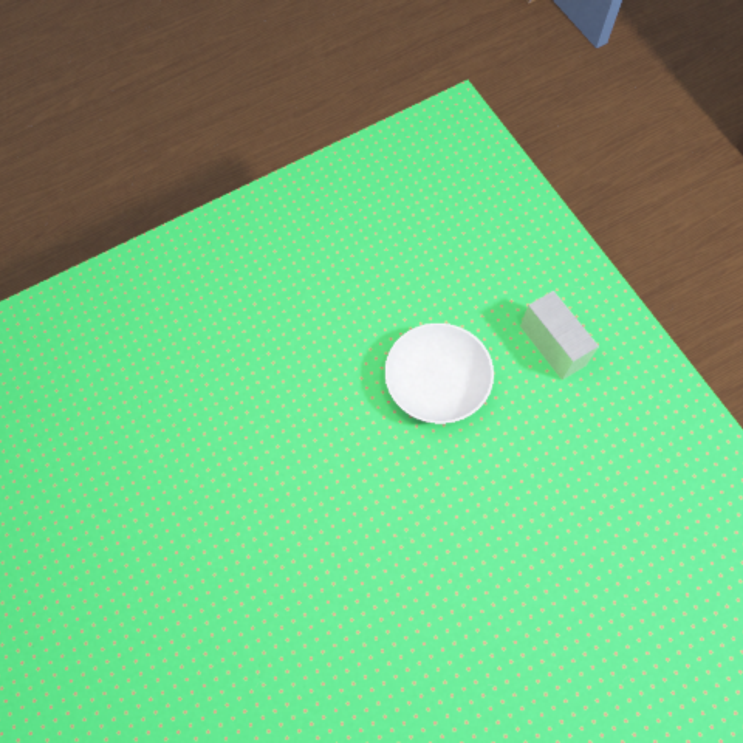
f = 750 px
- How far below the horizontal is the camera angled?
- 68°
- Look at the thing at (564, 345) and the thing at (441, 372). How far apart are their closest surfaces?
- 7.2 cm
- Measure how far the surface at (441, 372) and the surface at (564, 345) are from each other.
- 16.6 cm
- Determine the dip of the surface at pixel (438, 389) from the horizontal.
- 0°
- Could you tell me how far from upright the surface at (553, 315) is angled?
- 90°
